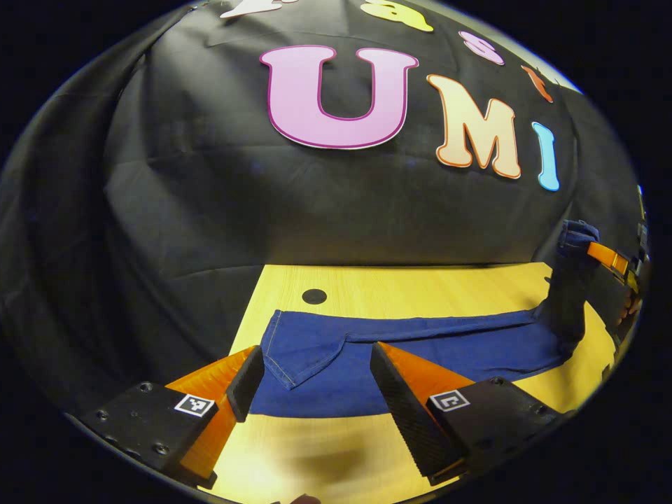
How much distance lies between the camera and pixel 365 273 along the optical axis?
57.3cm

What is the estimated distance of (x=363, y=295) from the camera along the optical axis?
1.625 ft

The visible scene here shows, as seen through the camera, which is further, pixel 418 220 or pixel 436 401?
pixel 418 220

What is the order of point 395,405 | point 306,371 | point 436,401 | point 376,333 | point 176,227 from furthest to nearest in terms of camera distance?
point 176,227
point 376,333
point 306,371
point 395,405
point 436,401

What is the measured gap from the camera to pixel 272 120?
0.371 metres

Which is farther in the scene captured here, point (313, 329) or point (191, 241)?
point (191, 241)

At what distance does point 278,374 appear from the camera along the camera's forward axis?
28.1 cm

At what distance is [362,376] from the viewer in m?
0.291

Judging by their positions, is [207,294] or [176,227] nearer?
[176,227]

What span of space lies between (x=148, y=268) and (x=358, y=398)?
1.979 feet

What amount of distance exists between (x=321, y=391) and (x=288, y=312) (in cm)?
19.6

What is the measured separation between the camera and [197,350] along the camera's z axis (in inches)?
24.15

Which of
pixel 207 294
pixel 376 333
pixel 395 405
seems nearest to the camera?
pixel 395 405

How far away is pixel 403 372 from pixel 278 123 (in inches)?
19.15

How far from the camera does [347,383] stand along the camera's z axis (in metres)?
0.279

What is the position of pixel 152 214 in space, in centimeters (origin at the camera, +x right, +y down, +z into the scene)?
(-45.9, -11.3, 41.8)

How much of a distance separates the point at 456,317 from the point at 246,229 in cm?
53.2

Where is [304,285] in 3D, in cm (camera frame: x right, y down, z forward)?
(-7.3, 9.1, 51.7)

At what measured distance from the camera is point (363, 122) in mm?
387

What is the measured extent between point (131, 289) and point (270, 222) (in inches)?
17.20

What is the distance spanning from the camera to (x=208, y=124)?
1.157ft

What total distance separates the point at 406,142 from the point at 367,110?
0.372ft

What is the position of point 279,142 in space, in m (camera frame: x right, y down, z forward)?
(-0.111, -0.259, 0.403)
